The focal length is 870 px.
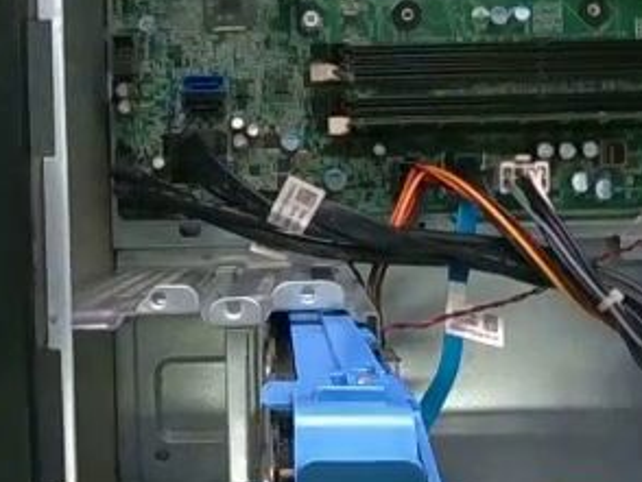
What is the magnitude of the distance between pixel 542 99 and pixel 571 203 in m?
0.04

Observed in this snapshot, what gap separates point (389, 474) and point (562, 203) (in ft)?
0.83

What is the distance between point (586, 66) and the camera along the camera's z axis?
1.122 ft

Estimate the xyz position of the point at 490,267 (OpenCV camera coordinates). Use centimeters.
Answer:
(5.7, 0.9, 30.0)

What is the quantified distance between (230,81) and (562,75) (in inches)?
5.18

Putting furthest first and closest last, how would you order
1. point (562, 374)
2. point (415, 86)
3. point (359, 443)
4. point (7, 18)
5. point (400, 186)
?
1. point (562, 374)
2. point (415, 86)
3. point (400, 186)
4. point (7, 18)
5. point (359, 443)

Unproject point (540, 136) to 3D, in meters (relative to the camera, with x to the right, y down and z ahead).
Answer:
(0.087, -0.042, 0.345)

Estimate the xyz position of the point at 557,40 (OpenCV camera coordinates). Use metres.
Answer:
(0.094, -0.080, 0.343)

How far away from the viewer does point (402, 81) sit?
34.1 centimetres

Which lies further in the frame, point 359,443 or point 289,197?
point 289,197

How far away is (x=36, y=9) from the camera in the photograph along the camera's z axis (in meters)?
0.19

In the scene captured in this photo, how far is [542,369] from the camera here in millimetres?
375

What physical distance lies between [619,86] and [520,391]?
0.13 metres

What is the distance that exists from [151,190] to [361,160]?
0.287ft

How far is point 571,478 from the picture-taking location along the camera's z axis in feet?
1.24

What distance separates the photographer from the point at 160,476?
1.212ft

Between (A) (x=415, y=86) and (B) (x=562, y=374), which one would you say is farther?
(B) (x=562, y=374)

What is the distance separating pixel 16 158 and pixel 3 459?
0.07 meters

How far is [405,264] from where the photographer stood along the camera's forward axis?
1.004ft

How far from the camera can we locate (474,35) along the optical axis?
34.7 centimetres

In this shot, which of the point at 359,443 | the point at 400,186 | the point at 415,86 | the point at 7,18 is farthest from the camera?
the point at 415,86

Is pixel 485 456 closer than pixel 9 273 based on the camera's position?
No

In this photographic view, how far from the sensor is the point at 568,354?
1.229ft
